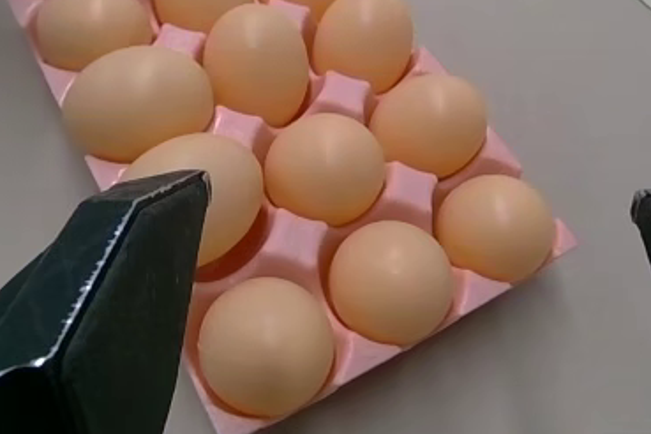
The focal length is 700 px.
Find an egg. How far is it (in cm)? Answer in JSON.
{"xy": [142, 97], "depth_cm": 22.4}
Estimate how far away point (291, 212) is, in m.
0.228
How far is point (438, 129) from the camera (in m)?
0.248
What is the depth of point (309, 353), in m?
0.190
